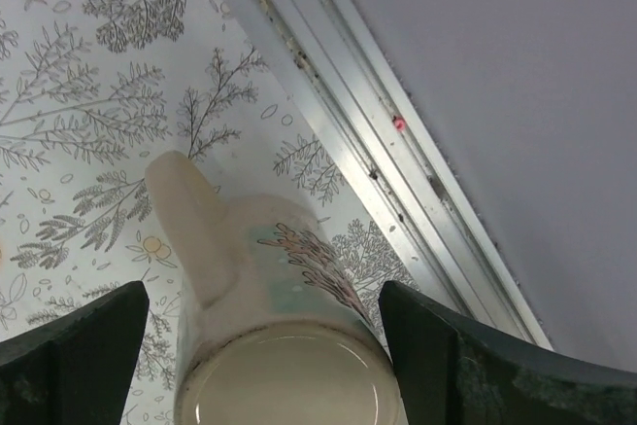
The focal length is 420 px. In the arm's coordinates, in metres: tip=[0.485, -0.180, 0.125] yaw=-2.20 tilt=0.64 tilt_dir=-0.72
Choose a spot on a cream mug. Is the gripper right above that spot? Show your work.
Cream mug: at (287, 403)
Spot straight below the gripper: (262, 289)
Error right in the image ≈ 0.006 m
Error up in the image ≈ -0.029 m
Image right, in the arm's axes = (cos(yaw), sin(yaw)) = (cos(-2.20), sin(-2.20)) = (-0.589, -0.808)
Image up, in the arm's axes = (-sin(yaw), cos(yaw)) = (0.808, -0.589)
Move = error right × image right + error up × image up = 0.006 × (-0.589, -0.808) + (-0.029) × (0.808, -0.589) = (-0.027, 0.012) m
Target = tip + move = (0.485, -0.180) + (-0.027, 0.012) = (0.458, -0.168) m
Length of the move = √((-0.027)² + 0.012²) = 0.030 m
Lined up (within 0.02 m)? 0.030 ≥ 0.02, so no
